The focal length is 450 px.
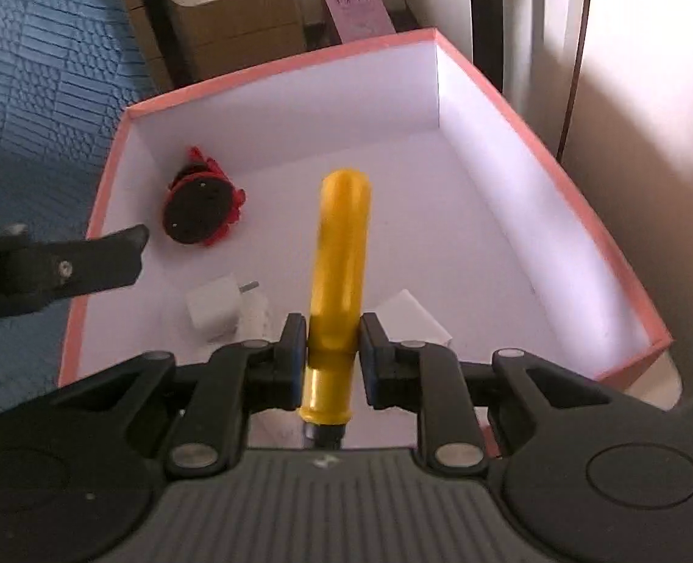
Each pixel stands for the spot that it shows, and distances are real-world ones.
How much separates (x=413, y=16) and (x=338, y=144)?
93.1 cm

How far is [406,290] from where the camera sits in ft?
1.08

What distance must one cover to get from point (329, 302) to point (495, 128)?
222 millimetres

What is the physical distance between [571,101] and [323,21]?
2.889 ft

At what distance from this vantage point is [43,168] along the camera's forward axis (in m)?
0.40

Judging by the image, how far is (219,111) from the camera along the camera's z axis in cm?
35.7

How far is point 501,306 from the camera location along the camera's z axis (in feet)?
1.01

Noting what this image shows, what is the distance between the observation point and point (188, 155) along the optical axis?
0.38 meters

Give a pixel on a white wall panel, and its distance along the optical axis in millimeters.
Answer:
[687, 83], 244 millimeters

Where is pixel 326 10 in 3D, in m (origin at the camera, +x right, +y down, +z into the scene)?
(-0.046, -0.699, 1.023)

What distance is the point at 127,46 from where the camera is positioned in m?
0.33

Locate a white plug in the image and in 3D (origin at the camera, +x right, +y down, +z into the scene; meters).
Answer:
(214, 309), at (-0.092, 0.021, 0.311)

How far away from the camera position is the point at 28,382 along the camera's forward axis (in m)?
0.32

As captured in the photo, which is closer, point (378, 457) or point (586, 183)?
point (378, 457)

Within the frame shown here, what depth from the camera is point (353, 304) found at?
0.12 m

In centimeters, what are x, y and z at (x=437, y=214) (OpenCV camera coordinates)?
(7.3, -5.3, 35.8)

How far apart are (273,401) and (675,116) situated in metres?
0.36

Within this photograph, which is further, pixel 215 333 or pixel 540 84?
pixel 540 84

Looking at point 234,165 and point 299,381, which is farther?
point 234,165

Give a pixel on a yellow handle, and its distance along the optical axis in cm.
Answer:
(342, 255), 12.2 cm
